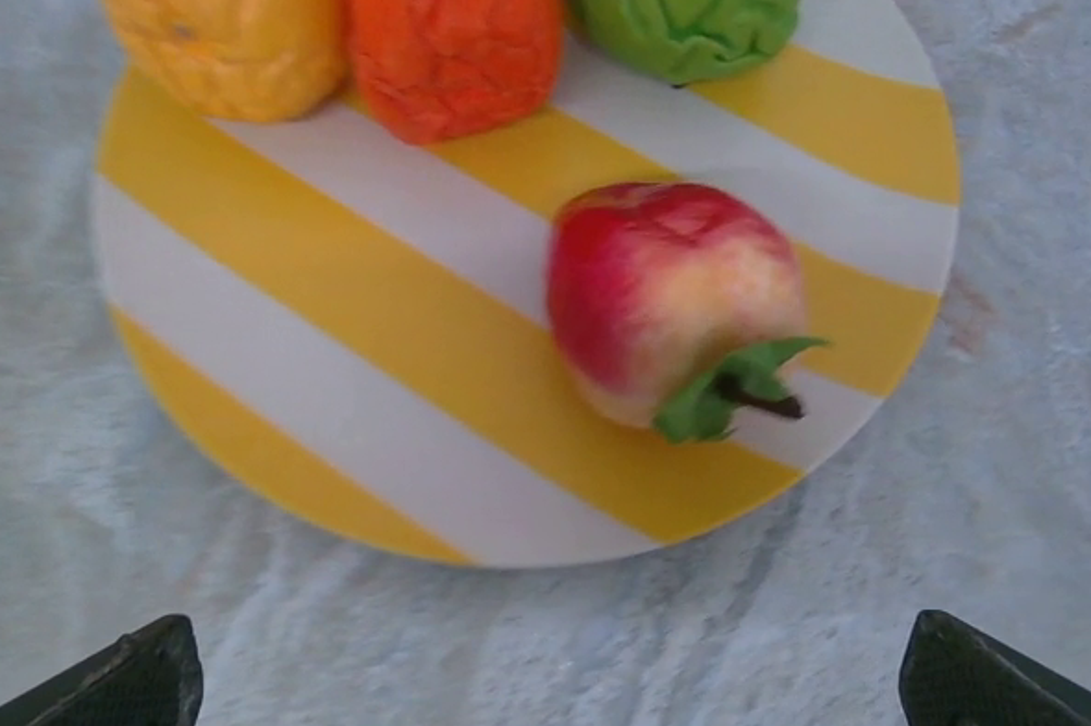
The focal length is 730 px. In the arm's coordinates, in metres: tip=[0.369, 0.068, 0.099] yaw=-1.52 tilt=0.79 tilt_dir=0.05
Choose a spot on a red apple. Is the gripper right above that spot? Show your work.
Red apple: pixel (675, 305)
Going straight down, the gripper lands at: (553, 649)
Offset right in the image ≈ 0.026 m
Offset up in the image ≈ 0.068 m
Image right, in the arm's axes = (cos(yaw), sin(yaw)) = (cos(-1.52), sin(-1.52)) = (0.051, -0.999)
Image up, in the arm's axes = (-sin(yaw), cos(yaw)) = (0.999, 0.051)
Move = offset right · image right + offset up · image up = 0.026 · (0.051, -0.999) + 0.068 · (0.999, 0.051) = (0.069, -0.023) m
Target = tip + move = (0.369, 0.068) + (0.069, -0.023) = (0.438, 0.045) m
Length of the move = √(0.069² + (-0.023)²) = 0.073 m
Lined up (within 0.02 m)? 0.073 ≥ 0.02, so no
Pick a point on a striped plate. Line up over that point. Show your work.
Striped plate: pixel (309, 407)
Going straight down, the gripper lands at: (553, 649)
Offset right in the image ≈ -0.064 m
Offset up in the image ≈ 0.061 m
Image right, in the arm's axes = (cos(yaw), sin(yaw)) = (cos(-1.52), sin(-1.52)) = (0.051, -0.999)
Image up, in the arm's axes = (-sin(yaw), cos(yaw)) = (0.999, 0.051)
Move = offset right · image right + offset up · image up = -0.064 · (0.051, -0.999) + 0.061 · (0.999, 0.051) = (0.058, 0.067) m
Target = tip + move = (0.369, 0.068) + (0.058, 0.067) = (0.427, 0.135) m
Length of the move = √(0.058² + 0.067²) = 0.089 m
Already lined up (within 0.02 m)? 0.089 ≥ 0.02, so no
